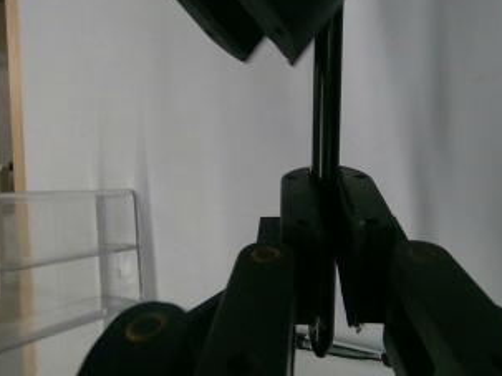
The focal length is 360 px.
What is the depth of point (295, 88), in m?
0.19
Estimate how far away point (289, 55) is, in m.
0.09
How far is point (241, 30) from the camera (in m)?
0.09
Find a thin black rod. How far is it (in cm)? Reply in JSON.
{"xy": [328, 40], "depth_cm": 8.6}
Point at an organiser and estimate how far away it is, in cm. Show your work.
Location: (42, 264)
Edge pixels: (32, 193), (41, 337)
Size in the image = sqrt((41 - 32)^2 + (337 - 193)^2) = 144 px
True size ≈ 8.3 cm
Depth = focal length * true size / size in the image = 360 * 8.3 / 144 = 20.8 cm
